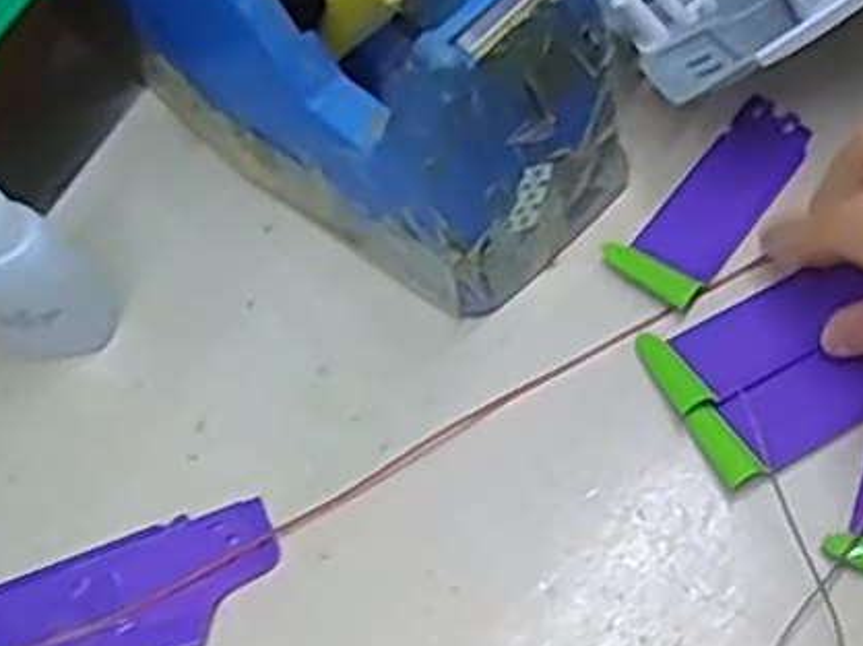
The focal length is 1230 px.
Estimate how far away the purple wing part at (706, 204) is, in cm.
37.2
